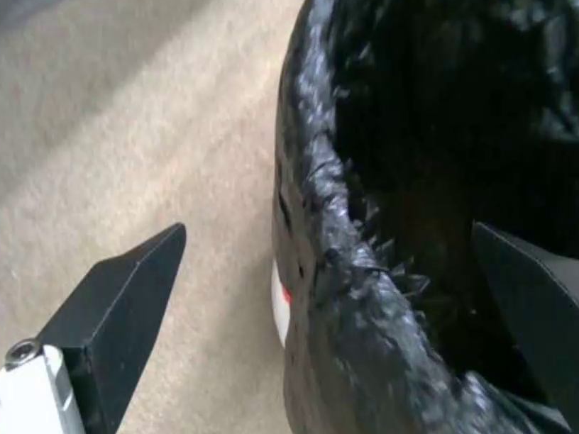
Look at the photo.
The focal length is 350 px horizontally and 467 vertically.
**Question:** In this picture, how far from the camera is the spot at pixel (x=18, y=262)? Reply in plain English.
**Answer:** The distance between the lens and the spot at pixel (x=18, y=262) is 36.5 centimeters.

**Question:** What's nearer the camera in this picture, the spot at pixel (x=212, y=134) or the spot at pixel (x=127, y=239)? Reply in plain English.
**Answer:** Out of the spot at pixel (x=212, y=134) and the spot at pixel (x=127, y=239), closest to the camera is the spot at pixel (x=127, y=239).

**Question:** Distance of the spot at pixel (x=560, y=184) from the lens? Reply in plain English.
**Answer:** The depth of the spot at pixel (x=560, y=184) is 22.1 centimeters.

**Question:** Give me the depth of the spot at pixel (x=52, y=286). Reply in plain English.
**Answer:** The spot at pixel (x=52, y=286) has a depth from the camera of 36.4 centimeters.

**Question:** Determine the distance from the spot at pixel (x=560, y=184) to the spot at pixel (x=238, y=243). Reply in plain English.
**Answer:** The spot at pixel (x=238, y=243) lies at a distance from the spot at pixel (x=560, y=184) of about 31.0 centimeters.

